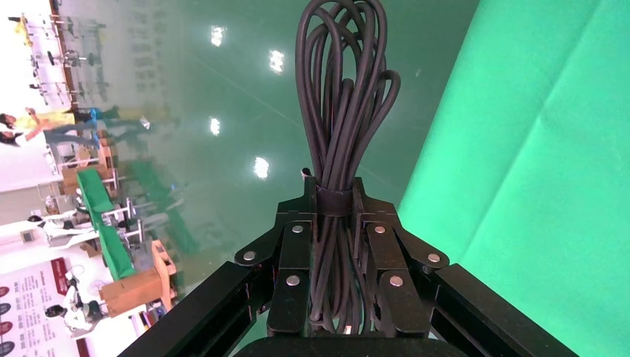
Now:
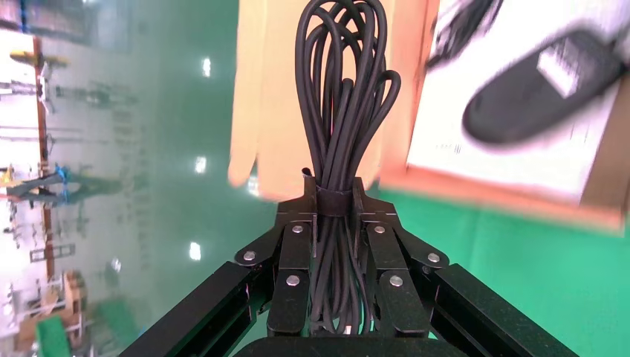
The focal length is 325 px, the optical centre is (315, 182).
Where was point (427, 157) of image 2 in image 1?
out of view
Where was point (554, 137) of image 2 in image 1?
out of view
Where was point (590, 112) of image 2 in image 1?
out of view
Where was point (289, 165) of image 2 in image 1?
out of view
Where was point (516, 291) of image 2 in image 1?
out of view
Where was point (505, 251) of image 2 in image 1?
out of view
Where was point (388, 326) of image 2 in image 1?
on the gripper
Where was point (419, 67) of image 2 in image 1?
out of view
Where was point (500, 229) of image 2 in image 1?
out of view
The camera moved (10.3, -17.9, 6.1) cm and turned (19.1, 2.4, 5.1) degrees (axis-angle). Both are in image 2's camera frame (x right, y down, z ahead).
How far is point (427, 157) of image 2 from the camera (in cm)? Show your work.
Same point in image 1: out of view, so can't triangulate
Depth: about 31.2 cm
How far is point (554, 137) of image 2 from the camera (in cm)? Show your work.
Same point in image 1: out of view, so can't triangulate
Depth: about 24.3 cm
